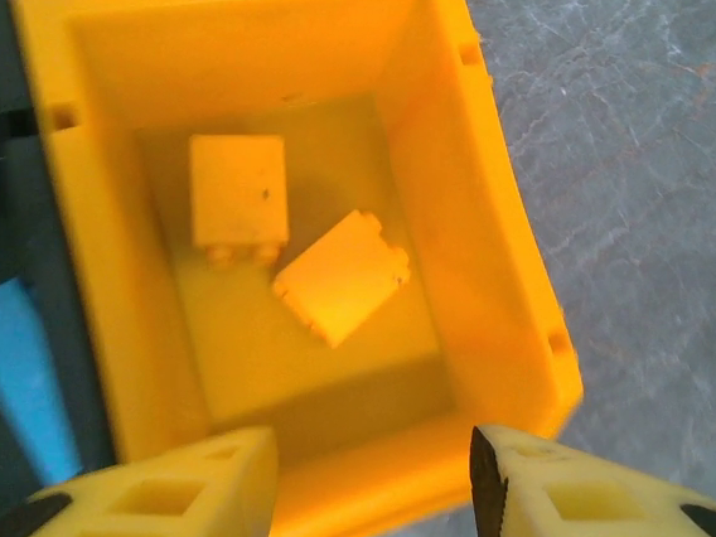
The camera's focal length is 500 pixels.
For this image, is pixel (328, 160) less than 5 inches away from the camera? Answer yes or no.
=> No
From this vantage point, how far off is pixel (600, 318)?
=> Estimated at 9.2 inches.
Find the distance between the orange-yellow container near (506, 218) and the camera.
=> Estimated at 5.8 inches.
